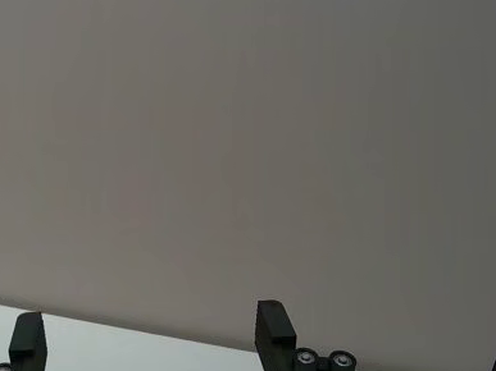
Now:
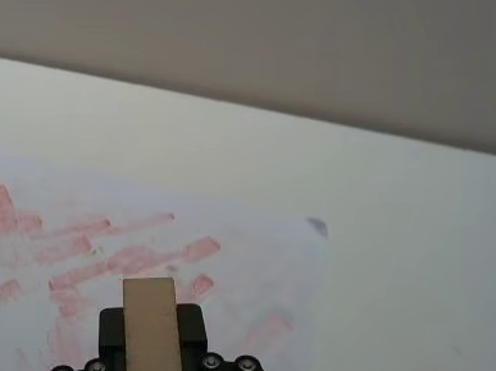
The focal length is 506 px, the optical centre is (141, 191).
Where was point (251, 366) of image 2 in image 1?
on the gripper
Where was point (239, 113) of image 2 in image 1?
[132, 339]
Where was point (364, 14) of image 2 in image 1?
[223, 261]
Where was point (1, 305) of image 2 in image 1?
out of view
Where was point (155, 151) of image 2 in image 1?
out of view
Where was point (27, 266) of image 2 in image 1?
out of view
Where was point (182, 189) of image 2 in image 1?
out of view
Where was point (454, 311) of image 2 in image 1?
out of view
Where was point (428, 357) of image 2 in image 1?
out of view
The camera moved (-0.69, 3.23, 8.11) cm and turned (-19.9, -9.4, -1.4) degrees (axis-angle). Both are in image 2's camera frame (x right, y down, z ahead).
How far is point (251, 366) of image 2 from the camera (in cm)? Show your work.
Match in image 1: it moves with the camera, so can't triangulate
Depth ≈ 14.2 cm
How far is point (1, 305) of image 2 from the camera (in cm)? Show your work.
Match in image 1: out of view, so can't triangulate
Depth ≈ 26.2 cm
